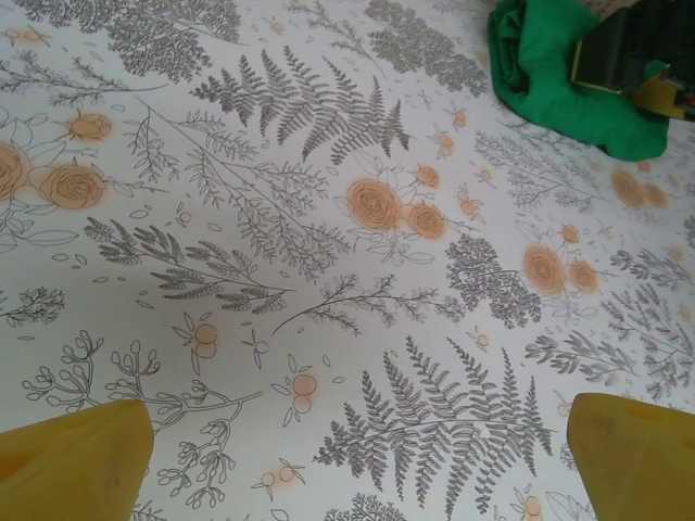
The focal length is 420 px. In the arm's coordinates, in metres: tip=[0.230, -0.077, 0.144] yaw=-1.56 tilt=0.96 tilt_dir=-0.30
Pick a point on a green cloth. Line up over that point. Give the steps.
Green cloth: pixel (534, 35)
Where the gripper would land: (251, 442)
Offset right in the image ≈ 0.204 m
Offset up in the image ≈ 0.323 m
Image right, in the arm's axes = (cos(yaw), sin(yaw)) = (cos(-1.56), sin(-1.56)) = (0.011, -1.000)
Image up, in the arm's axes = (-sin(yaw), cos(yaw)) = (1.000, 0.011)
Move = offset right * image right + offset up * image up = 0.204 * (0.011, -1.000) + 0.323 * (1.000, 0.011) = (0.325, -0.200) m
New position = tip + move = (0.230, -0.077) + (0.325, -0.200) = (0.555, -0.277) m
Distance to move = sqrt(0.325^2 + (-0.200)^2) = 0.382 m
Already lined up (within 0.02 m)? 0.382 >= 0.02, so no
